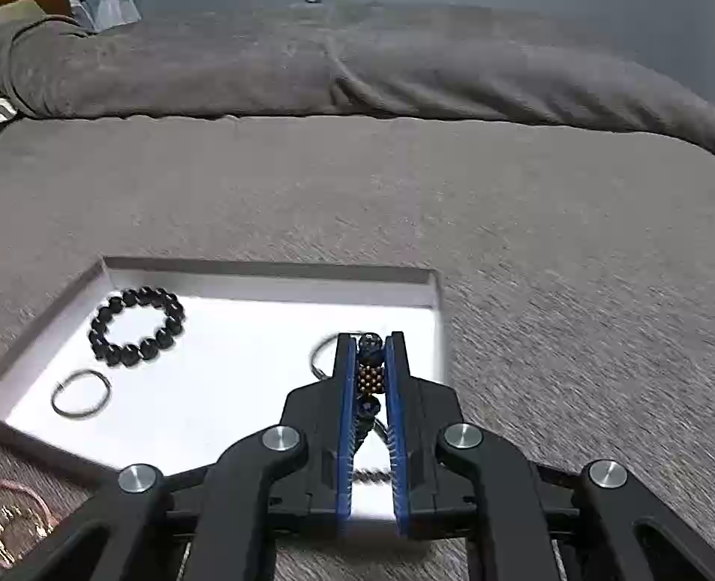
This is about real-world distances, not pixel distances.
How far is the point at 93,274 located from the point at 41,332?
78 mm

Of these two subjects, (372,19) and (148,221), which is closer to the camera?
(148,221)

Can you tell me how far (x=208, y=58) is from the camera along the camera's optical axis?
840mm

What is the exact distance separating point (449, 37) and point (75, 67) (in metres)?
0.940

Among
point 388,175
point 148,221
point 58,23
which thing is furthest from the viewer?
point 58,23

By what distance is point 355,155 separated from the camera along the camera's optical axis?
59.6cm

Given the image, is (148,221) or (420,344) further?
(148,221)

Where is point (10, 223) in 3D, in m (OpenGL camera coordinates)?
(-0.487, 0.078, -0.510)

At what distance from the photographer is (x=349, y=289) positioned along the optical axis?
0.343 meters

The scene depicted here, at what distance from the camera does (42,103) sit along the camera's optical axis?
0.913 meters

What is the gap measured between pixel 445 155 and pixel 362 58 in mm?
287

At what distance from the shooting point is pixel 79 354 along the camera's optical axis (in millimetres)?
314

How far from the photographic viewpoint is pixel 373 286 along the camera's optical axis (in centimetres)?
33.9

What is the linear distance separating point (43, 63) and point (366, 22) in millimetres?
908

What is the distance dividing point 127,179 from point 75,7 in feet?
5.478

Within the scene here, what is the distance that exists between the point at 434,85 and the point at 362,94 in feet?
0.399

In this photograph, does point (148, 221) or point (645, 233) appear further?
point (148, 221)

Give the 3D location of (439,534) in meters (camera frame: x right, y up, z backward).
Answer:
(0.014, -0.043, -0.071)

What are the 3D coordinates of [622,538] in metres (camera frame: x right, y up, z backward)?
(0.039, -0.039, -0.054)

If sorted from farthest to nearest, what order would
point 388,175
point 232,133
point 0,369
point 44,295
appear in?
point 232,133 → point 388,175 → point 44,295 → point 0,369

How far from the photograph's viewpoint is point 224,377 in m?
0.298

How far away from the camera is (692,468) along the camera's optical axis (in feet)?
0.657

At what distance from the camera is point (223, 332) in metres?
0.335
